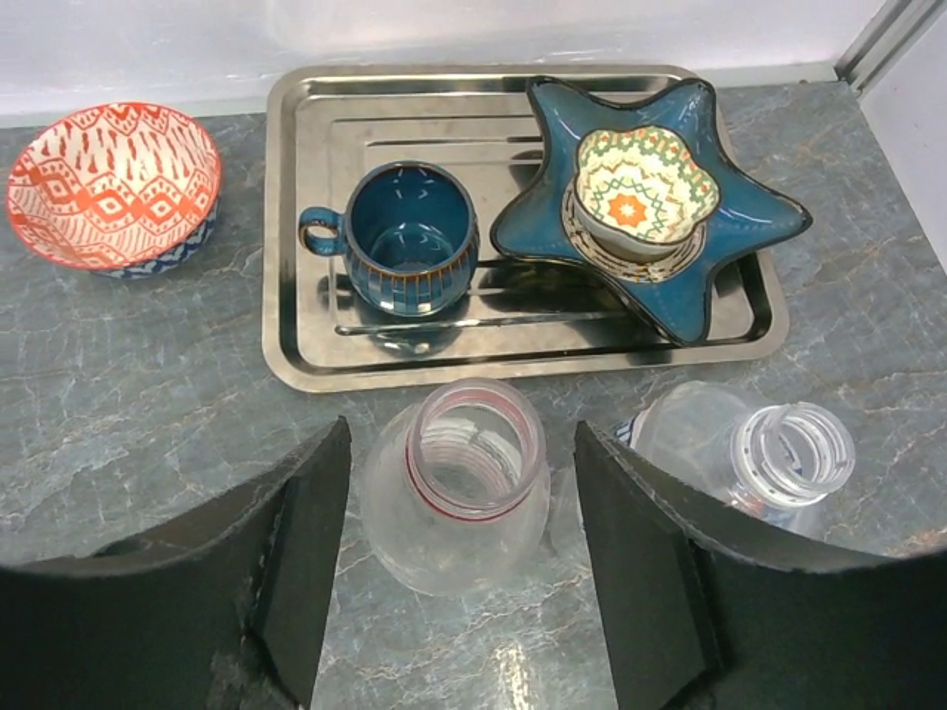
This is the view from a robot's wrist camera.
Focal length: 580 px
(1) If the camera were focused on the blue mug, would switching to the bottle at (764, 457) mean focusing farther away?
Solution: No
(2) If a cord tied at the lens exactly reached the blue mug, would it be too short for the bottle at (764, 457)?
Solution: No
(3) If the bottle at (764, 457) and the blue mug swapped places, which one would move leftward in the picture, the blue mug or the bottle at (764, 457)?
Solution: The bottle
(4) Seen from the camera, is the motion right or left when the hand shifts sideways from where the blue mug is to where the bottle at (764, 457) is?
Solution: Right
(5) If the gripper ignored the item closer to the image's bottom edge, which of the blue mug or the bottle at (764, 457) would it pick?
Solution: The blue mug
